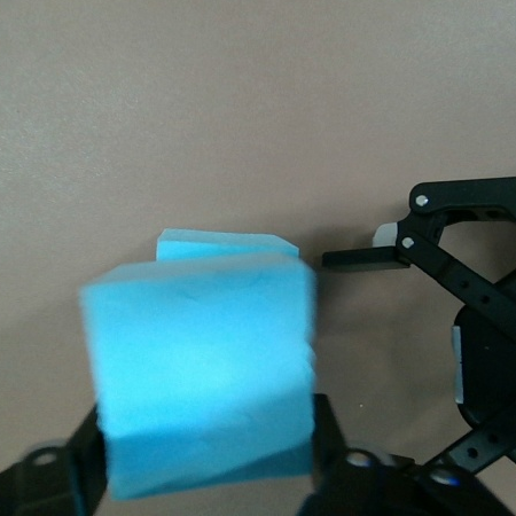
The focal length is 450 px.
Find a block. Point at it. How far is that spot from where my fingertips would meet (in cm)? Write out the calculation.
Where the fingertips would meet: at (215, 413), depth ≈ 16.4 cm
Block: at (200, 341), depth ≈ 11.9 cm
Forward = object depth - fingertip depth = 11.9 - 16.4 = -4.5 cm
Right of the fingertips ≈ -0.1 cm
Down from the fingertips ≈ -3.7 cm
Straight-line distance = √(forward² + right² + down²) = √((-4.5)² + (-0.1)² + (-3.7)²) = 5.8 cm
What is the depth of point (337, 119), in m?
0.237
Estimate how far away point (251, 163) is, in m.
0.234
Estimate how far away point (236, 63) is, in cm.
22.8
